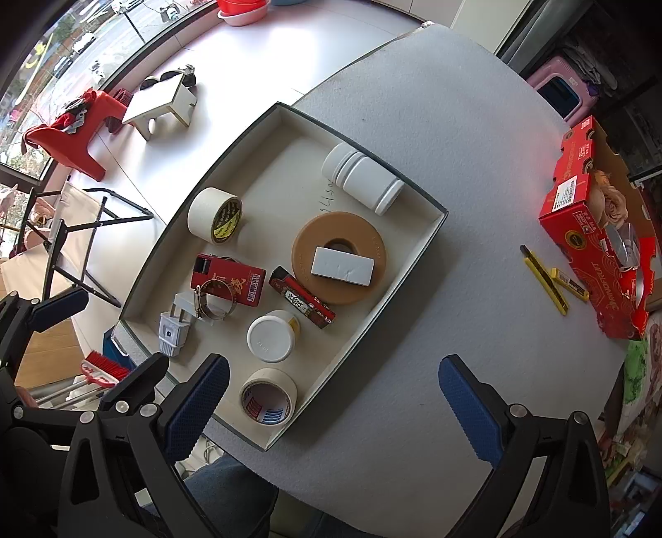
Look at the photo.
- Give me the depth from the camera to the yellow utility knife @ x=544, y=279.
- 23.2 cm.
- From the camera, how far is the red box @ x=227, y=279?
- 20.3 cm.
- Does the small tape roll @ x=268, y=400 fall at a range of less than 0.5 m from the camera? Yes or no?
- Yes.
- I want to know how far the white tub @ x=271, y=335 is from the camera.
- 16.6 cm.
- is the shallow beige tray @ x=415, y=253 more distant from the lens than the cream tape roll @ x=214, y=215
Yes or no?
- Yes.
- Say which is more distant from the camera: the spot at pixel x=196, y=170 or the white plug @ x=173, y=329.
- The spot at pixel x=196, y=170.
